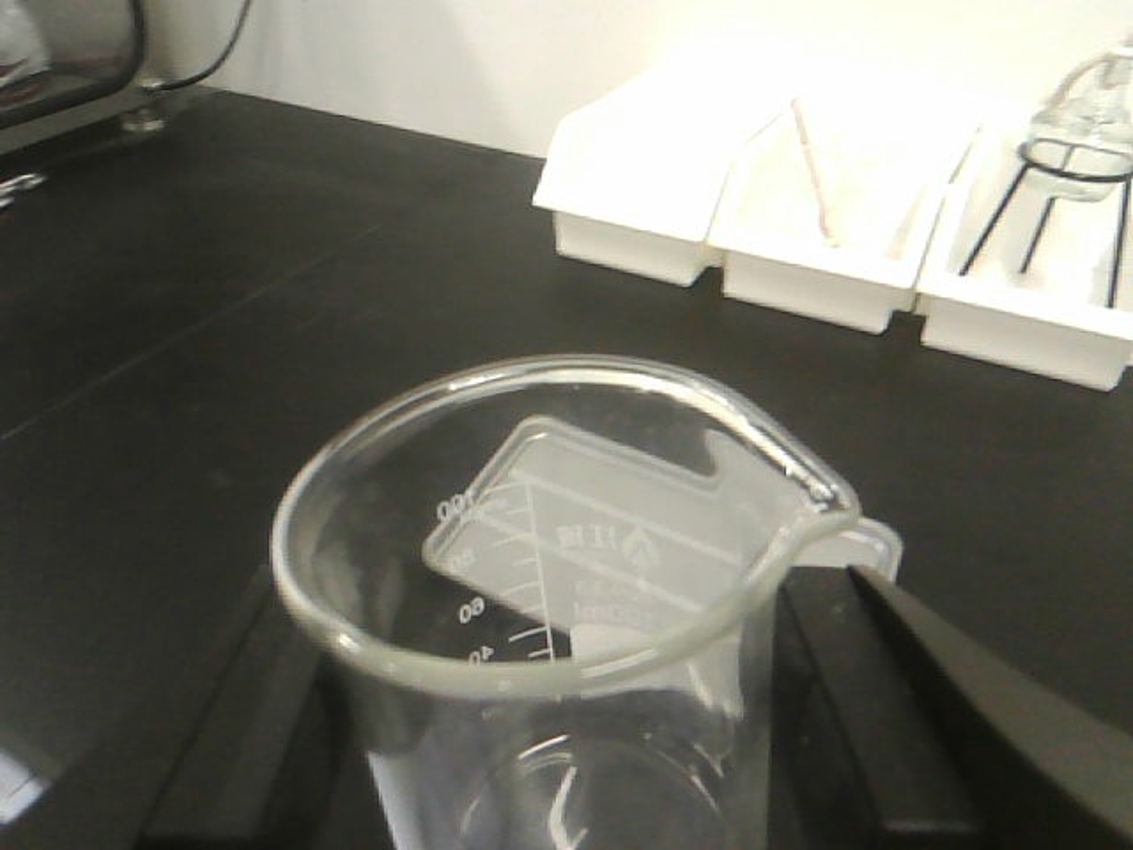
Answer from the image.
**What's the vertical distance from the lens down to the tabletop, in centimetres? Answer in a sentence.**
It's 35.2 cm up.

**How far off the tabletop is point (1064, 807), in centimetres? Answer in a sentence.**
It's 29.2 cm up.

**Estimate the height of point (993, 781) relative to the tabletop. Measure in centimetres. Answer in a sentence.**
Its height is 28.5 cm.

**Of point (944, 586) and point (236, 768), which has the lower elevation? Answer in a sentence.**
It's point (944, 586).

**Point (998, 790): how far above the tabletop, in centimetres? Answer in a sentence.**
Its height is 28.5 cm.

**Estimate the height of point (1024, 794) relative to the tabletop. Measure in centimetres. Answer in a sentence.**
Its height is 28.8 cm.

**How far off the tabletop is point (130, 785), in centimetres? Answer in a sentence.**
Its height is 28.4 cm.

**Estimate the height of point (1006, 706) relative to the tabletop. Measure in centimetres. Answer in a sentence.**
It's 28.5 cm up.

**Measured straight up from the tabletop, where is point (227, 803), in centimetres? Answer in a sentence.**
It's 28.4 cm up.

